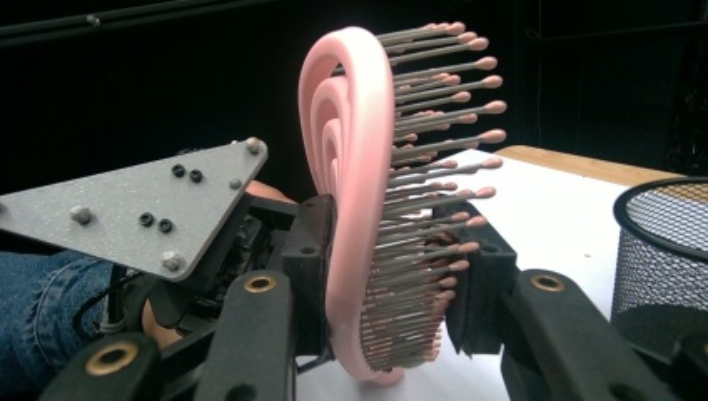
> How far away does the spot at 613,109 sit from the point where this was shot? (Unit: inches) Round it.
53 in
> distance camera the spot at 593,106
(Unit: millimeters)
1385 mm
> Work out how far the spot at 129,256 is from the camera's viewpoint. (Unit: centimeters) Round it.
12 cm
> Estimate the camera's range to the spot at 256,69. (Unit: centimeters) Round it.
103 cm
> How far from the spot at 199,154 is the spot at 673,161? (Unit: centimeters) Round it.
179 cm
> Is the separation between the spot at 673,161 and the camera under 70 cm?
No
